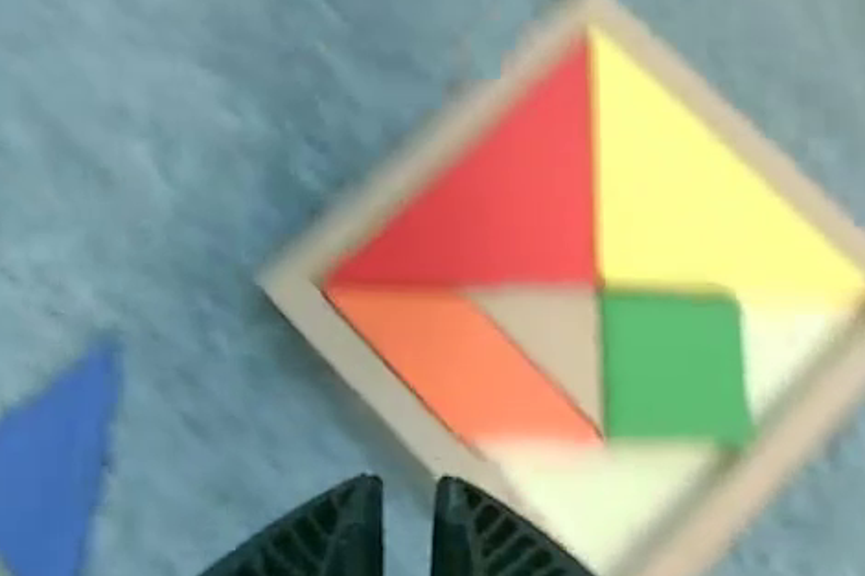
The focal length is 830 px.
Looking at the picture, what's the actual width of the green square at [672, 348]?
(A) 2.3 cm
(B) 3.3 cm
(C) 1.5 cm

B

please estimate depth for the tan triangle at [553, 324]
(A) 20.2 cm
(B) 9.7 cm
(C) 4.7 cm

A

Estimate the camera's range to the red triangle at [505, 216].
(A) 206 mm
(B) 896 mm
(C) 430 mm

A

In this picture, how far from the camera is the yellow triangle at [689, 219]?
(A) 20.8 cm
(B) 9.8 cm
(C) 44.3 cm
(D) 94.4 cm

A

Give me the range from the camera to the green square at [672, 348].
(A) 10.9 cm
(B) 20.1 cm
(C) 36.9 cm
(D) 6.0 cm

B

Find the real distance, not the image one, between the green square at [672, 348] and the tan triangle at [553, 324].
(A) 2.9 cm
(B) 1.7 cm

A

